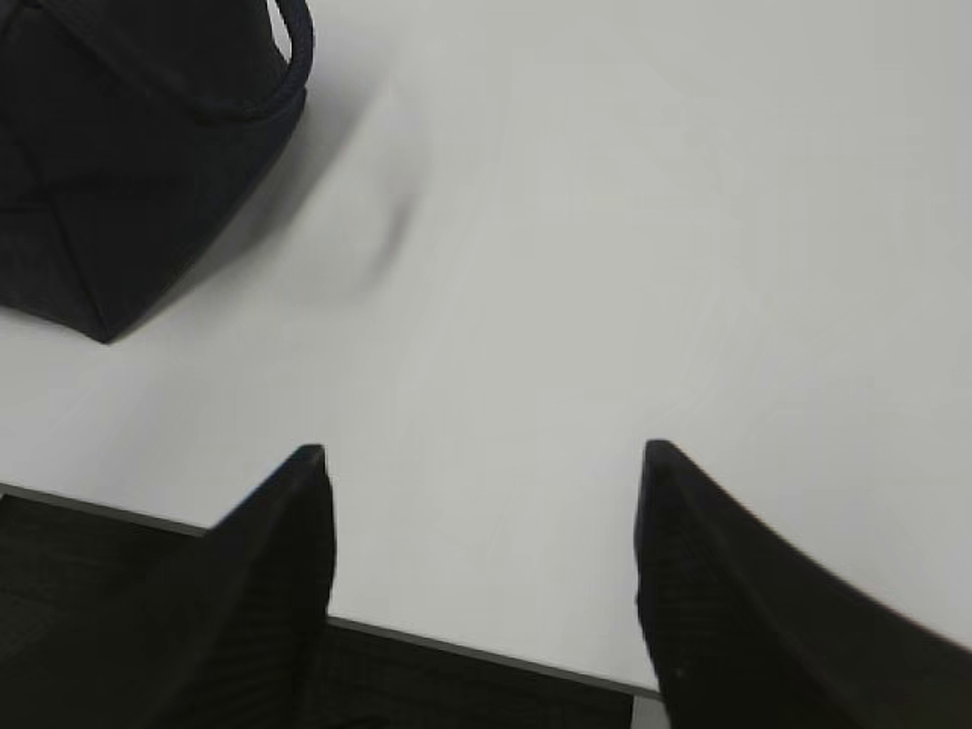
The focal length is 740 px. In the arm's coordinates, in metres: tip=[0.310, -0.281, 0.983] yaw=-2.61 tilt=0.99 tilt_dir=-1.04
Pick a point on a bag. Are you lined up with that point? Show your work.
Bag: pixel (146, 110)
Going straight down, the gripper lands at: (471, 686)
Offset right in the picture ≈ -0.148 m
Offset up in the picture ≈ 0.230 m
Picture right, in the arm's axes = (cos(yaw), sin(yaw)) = (cos(-2.61), sin(-2.61)) = (-0.862, -0.507)
Picture up, in the arm's axes = (-sin(yaw), cos(yaw)) = (0.507, -0.862)
Move = offset right · picture right + offset up · picture up = -0.148 · (-0.862, -0.507) + 0.230 · (0.507, -0.862) = (0.244, -0.123) m
Goal = tip + move = (0.310, -0.281) + (0.244, -0.123) = (0.554, -0.404) m
Length of the move = √(0.244² + (-0.123)²) = 0.273 m
Lined up (within 0.02 m)? 0.273 ≥ 0.02, so no
